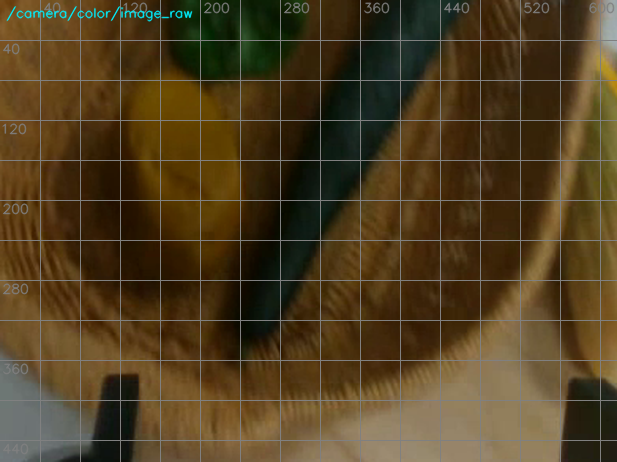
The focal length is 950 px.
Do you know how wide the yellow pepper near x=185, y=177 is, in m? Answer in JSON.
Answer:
{"estimate_m": 0.044}
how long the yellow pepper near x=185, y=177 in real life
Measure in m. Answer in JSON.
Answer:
{"estimate_m": 0.094}
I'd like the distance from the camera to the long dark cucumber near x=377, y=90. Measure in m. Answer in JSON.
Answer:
{"estimate_m": 0.418}
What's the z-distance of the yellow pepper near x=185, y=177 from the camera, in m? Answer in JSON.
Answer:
{"estimate_m": 0.394}
